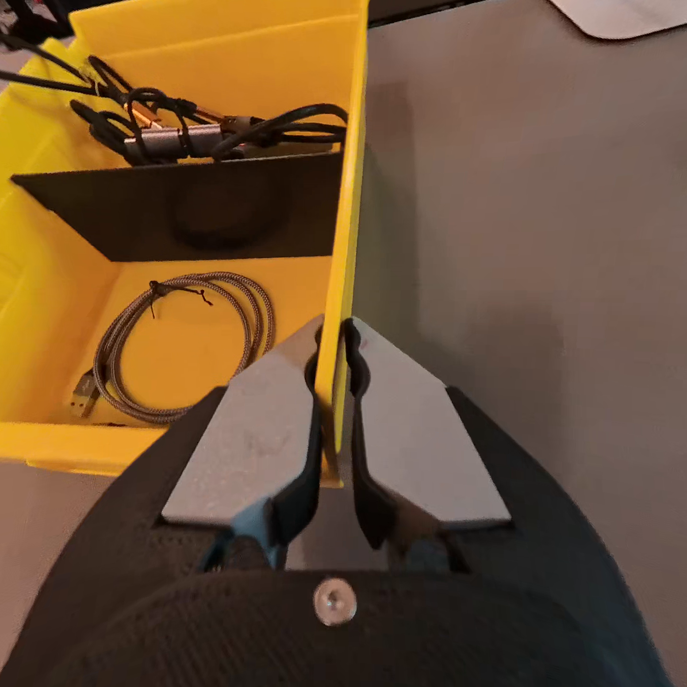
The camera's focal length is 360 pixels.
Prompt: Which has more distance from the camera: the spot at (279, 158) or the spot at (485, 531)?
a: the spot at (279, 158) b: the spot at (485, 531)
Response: a: the spot at (279, 158)

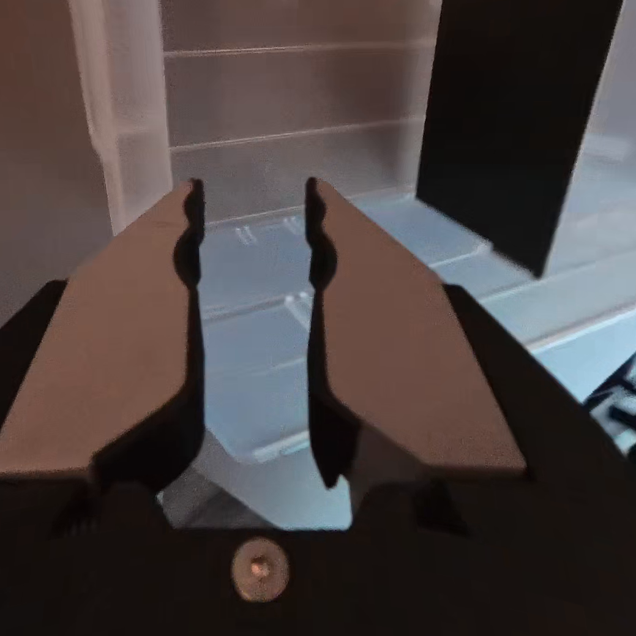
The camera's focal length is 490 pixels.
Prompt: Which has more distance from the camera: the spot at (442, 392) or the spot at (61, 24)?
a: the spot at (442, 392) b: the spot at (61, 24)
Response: b: the spot at (61, 24)

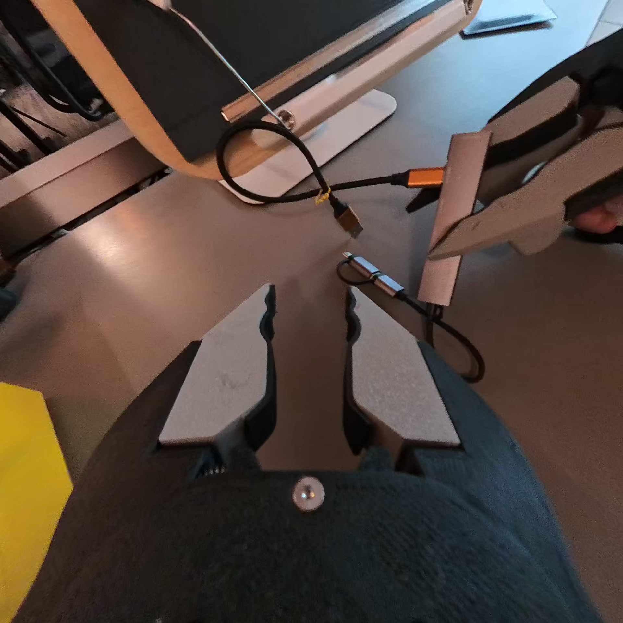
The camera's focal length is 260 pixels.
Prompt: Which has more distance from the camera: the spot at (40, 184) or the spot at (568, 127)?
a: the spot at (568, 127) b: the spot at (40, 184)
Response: b: the spot at (40, 184)

